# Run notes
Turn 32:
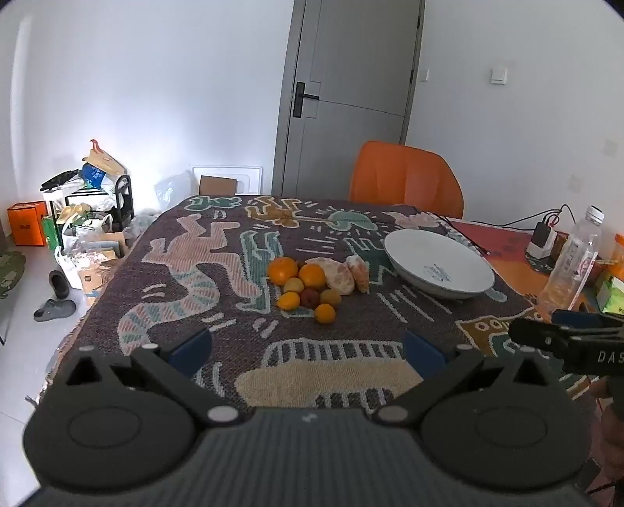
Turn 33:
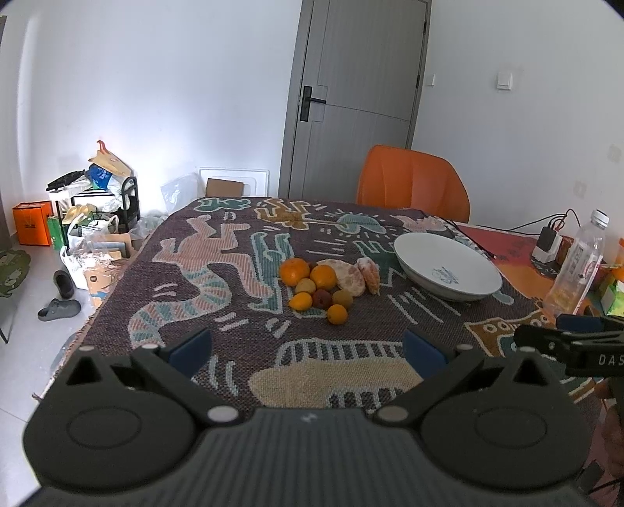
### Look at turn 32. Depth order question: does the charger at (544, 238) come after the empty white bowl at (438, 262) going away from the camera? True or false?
True.

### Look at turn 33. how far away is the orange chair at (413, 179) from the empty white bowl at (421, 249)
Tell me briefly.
Approximately 61.2 centimetres.

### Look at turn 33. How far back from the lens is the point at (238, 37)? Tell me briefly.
The camera is 137.1 centimetres from the point at (238, 37).

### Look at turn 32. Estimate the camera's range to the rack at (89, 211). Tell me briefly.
150.5 centimetres.

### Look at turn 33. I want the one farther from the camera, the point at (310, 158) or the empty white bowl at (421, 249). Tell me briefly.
It's the point at (310, 158).

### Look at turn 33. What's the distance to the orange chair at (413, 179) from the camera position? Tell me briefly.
The camera is 102.7 centimetres from the orange chair at (413, 179).

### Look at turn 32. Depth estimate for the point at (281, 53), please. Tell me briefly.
Roughly 146.3 centimetres.

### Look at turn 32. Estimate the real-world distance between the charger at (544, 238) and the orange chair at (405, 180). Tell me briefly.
Roughly 55.9 centimetres.

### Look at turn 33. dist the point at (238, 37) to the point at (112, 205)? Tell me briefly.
The distance is about 133.0 centimetres.

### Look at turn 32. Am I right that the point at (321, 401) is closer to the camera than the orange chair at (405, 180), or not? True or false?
True.

